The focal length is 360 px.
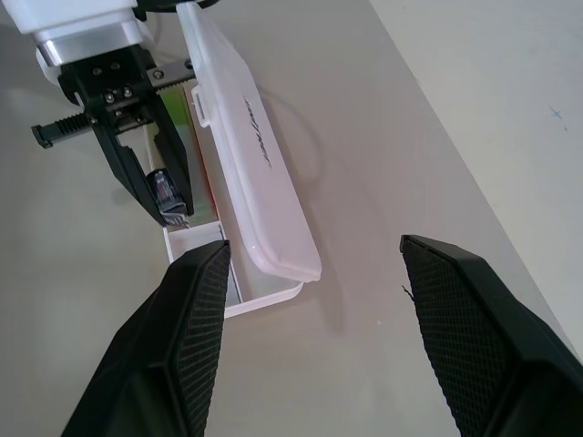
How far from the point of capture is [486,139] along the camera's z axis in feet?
1.191

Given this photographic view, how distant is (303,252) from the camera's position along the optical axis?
0.220 metres

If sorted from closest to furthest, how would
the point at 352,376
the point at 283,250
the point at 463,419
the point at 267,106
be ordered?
1. the point at 463,419
2. the point at 283,250
3. the point at 352,376
4. the point at 267,106

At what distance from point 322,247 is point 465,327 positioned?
215mm

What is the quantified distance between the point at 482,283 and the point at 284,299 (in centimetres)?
19.9

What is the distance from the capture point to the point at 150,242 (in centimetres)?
27.0

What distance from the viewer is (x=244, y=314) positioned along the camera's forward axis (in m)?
0.253

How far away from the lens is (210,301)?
80 millimetres

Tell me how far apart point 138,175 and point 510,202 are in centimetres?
31.9

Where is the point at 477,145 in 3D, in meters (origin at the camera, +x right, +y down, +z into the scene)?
(0.191, -0.073, 0.358)

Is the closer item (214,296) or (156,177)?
(214,296)

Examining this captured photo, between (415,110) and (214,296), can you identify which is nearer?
(214,296)

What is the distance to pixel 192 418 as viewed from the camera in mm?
66

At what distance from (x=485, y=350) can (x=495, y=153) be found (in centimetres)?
35.1

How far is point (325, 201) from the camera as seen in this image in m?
0.305

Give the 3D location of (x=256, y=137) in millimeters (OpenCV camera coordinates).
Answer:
(-20, -52, 235)

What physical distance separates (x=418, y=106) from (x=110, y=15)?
29.6 centimetres

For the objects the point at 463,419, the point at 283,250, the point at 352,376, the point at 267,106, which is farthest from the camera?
the point at 267,106

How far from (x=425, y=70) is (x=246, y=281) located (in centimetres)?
31.0

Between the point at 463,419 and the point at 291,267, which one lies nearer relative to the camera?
the point at 463,419

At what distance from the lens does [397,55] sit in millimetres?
400

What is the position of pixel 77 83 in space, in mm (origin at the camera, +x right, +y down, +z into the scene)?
(-112, -72, 190)

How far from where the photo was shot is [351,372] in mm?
246
